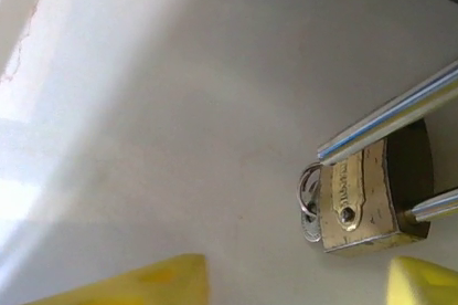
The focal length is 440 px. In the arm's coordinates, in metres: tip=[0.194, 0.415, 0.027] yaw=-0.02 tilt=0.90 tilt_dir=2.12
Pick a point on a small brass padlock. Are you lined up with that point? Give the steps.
Small brass padlock: pixel (380, 181)
Going straight down, the gripper lands at: (347, 266)
Gap right in the image ~ 0.019 m
Gap up in the image ~ 0.019 m
Image right, in the arm's axes = (cos(yaw), sin(yaw)) = (cos(-0.02), sin(-0.02)) = (1.000, -0.020)
Image up, in the arm's axes = (-sin(yaw), cos(yaw)) = (0.020, 1.000)
Move = gap right * image right + gap up * image up = 0.019 * (1.000, -0.020) + 0.019 * (0.020, 1.000) = (0.019, 0.019) m
New position = tip + move = (0.194, 0.415) + (0.019, 0.019) = (0.213, 0.434) m
Distance to move = sqrt(0.019**2 + 0.019**2) = 0.027 m
Lined up (within 0.02 m)? 0.027 >= 0.02, so no
